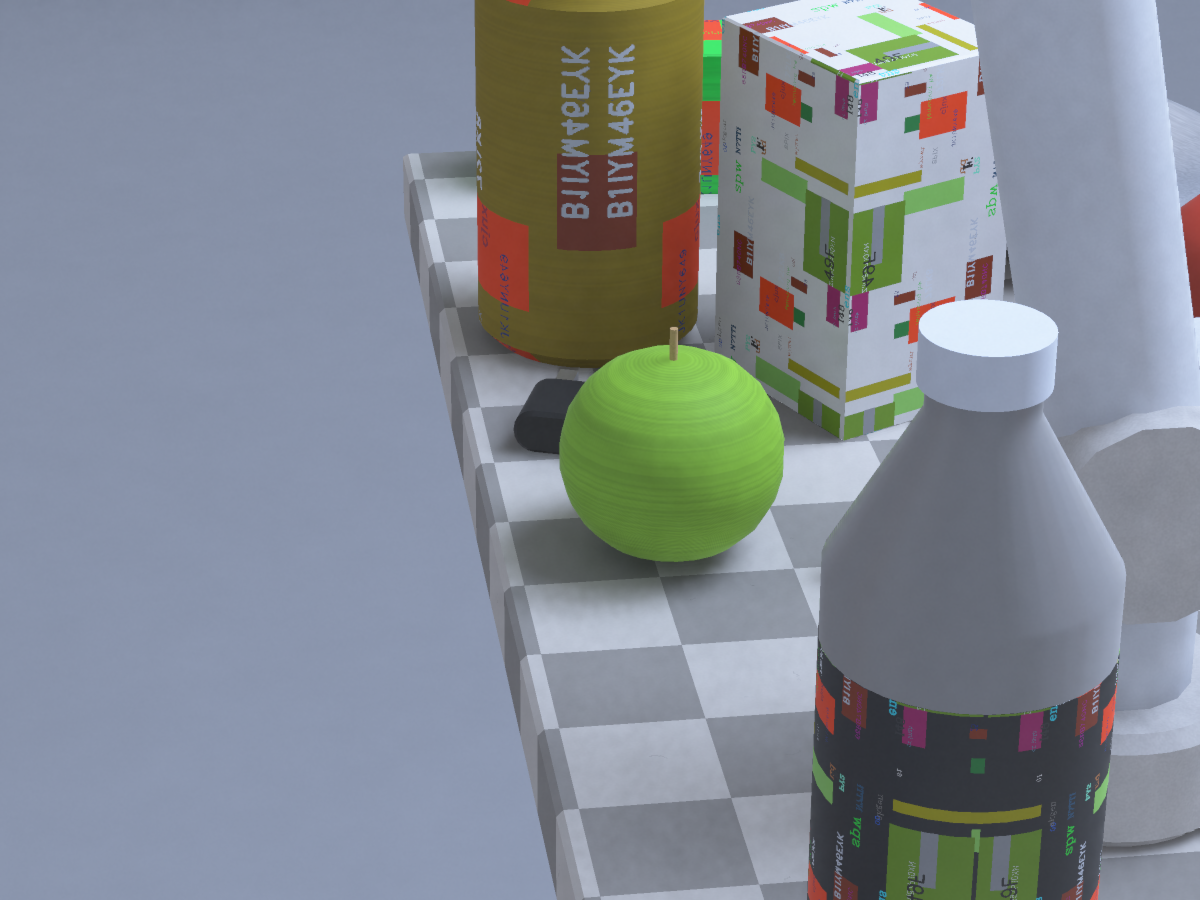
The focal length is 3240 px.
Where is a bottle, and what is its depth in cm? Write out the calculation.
Location: (967, 642)
Edges: (820, 596), (1122, 608)
Size in the image = √((1122 - 820)² + (608 - 596)²) = 302 px
Actual size ≈ 6.6 cm
Depth = focal length × actual size / size in the image = 3240 × 6.6 / 302 = 70.8 cm
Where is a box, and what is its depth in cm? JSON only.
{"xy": [850, 200], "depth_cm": 104.0}
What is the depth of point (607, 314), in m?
1.11
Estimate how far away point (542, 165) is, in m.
1.09
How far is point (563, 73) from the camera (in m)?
1.07
